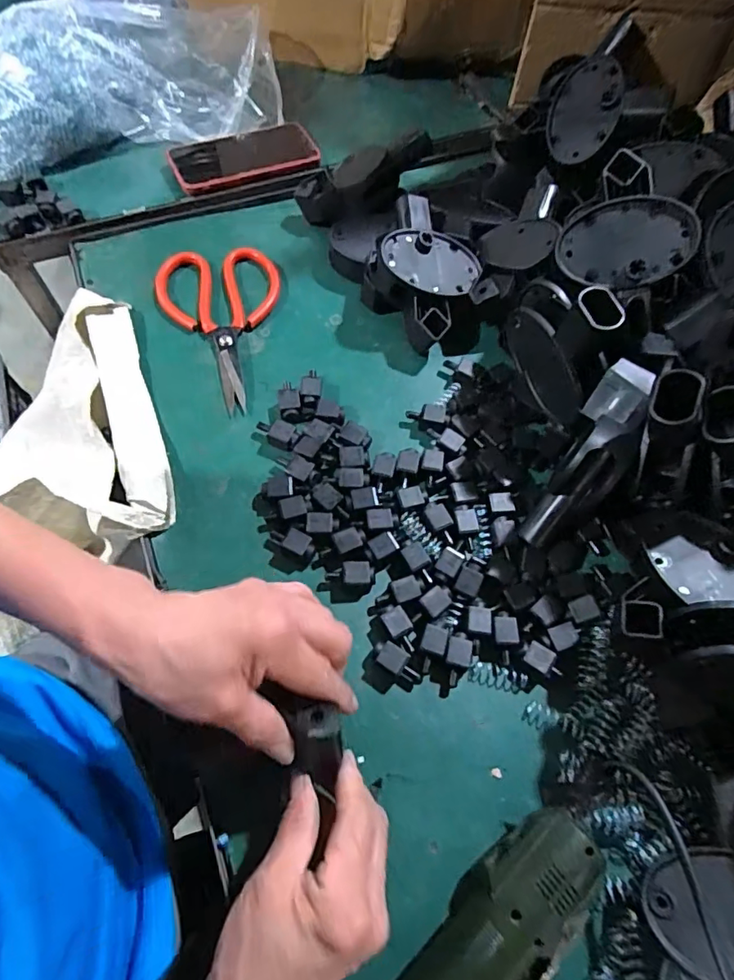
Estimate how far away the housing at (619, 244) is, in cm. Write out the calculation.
Edges: (554, 261), (700, 222)
Physical size ≈ 10.9 cm
Size in the image = √((700 - 554)² + (261 - 222)²) = 151 px
Focal length ≈ 530 px
Depth = focal length · physical size / size in the image = 530 · 10.9 / 151 = 38.3 cm
